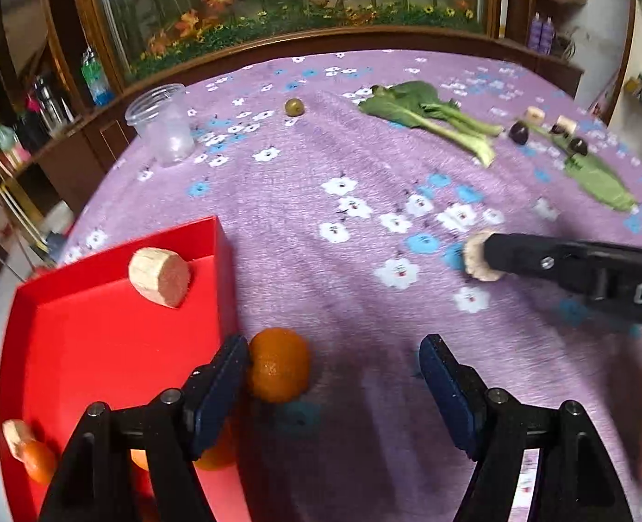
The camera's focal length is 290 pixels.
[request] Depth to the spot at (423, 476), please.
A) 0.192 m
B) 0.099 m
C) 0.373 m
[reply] B
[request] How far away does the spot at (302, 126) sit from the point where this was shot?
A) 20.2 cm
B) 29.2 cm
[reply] B
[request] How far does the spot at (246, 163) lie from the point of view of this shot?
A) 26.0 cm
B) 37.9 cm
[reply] A
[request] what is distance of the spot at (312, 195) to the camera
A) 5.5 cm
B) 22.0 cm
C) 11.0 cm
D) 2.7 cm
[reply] B
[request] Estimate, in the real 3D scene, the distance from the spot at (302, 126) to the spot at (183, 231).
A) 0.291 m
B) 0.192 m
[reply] B
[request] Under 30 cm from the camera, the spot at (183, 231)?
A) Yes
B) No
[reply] A
